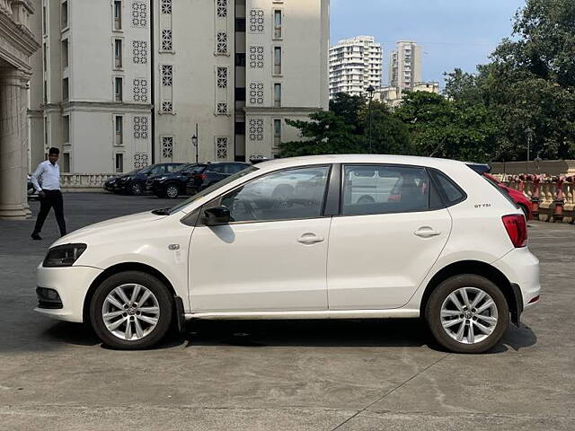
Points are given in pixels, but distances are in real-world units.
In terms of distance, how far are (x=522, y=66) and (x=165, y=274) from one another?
58.7 metres

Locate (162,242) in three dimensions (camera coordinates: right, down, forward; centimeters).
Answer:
(-106, 23, 641)

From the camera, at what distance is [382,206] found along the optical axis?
21.4 ft

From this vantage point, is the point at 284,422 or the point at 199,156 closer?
the point at 284,422

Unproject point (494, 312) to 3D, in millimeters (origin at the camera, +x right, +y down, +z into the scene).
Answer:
(1774, 835, 6500)

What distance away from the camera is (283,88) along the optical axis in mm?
56906

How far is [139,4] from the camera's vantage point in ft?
176

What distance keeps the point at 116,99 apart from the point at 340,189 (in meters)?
50.0

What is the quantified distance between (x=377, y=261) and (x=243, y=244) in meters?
1.15

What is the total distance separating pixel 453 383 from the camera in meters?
5.66

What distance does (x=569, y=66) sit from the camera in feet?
190

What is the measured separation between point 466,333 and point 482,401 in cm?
132

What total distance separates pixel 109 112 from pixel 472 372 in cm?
5068

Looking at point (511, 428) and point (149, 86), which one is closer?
point (511, 428)

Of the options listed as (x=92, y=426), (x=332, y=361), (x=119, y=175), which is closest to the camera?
(x=92, y=426)

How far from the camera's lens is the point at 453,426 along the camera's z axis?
4.73 metres

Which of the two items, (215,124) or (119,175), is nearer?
(119,175)

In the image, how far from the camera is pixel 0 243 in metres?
14.4

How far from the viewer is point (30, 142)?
199 ft

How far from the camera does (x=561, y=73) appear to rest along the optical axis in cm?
5900

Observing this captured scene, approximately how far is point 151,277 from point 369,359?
1972mm

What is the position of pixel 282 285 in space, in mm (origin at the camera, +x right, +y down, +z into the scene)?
(-42, 590, 6426)

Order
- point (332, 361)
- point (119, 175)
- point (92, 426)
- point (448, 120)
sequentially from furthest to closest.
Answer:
point (448, 120) → point (119, 175) → point (332, 361) → point (92, 426)
